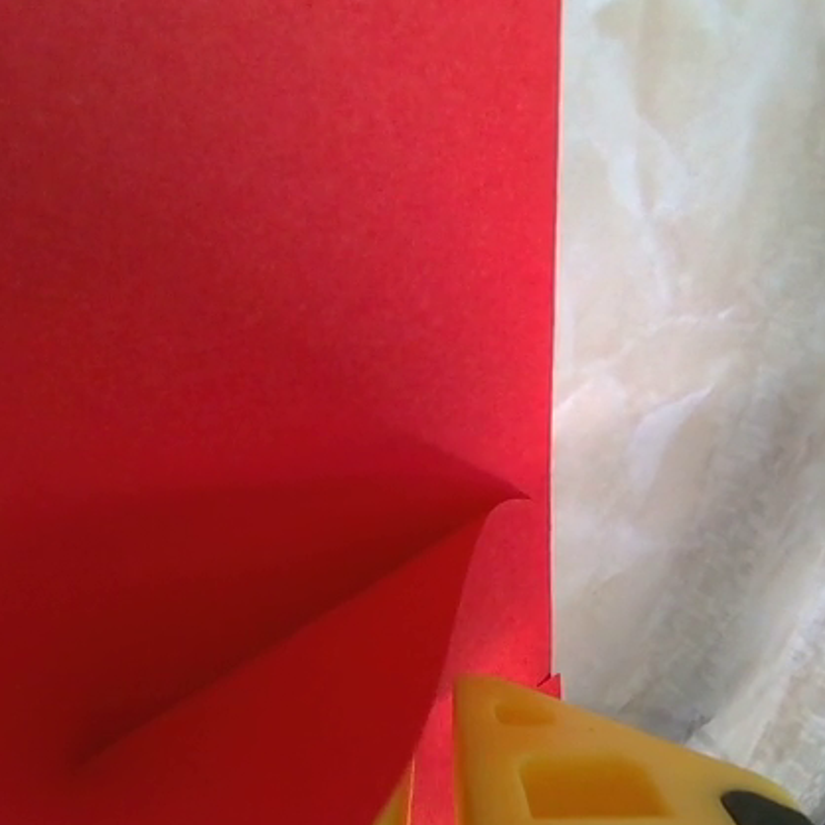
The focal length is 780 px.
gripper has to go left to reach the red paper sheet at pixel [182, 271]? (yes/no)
yes
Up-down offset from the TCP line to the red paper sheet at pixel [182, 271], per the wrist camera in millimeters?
up: 57
